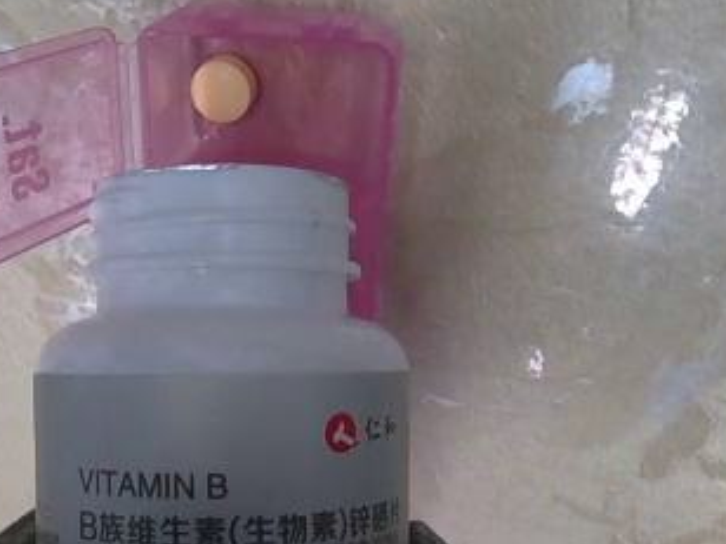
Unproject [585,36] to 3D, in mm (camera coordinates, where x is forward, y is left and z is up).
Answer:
(149, -34, 36)

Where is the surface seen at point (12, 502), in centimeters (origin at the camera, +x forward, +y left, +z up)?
(21.3, 8.5, -5.6)

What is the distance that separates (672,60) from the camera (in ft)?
0.487

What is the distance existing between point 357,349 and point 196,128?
5.9 centimetres

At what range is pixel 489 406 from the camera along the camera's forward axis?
0.182 meters

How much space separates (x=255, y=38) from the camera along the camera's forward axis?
0.147 m

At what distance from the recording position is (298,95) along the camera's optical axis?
0.501ft

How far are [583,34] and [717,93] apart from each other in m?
0.023

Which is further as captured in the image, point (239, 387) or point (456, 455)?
point (456, 455)

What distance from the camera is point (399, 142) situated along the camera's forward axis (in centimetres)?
16.0

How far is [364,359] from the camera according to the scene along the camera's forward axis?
11.0 centimetres

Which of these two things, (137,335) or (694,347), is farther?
(694,347)

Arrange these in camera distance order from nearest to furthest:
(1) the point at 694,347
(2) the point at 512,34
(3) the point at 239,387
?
(3) the point at 239,387 → (2) the point at 512,34 → (1) the point at 694,347

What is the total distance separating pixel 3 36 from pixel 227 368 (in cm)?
9.2

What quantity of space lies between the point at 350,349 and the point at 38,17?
8.9cm

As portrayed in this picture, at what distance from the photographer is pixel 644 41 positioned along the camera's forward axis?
148 mm

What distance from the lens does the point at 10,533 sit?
11.8cm

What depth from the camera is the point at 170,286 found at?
10.8cm

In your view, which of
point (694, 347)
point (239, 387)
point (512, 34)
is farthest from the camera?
point (694, 347)

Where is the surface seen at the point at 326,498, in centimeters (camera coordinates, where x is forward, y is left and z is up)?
(10.4, 0.4, -2.6)

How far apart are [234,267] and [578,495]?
4.36 inches

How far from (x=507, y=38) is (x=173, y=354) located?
80mm
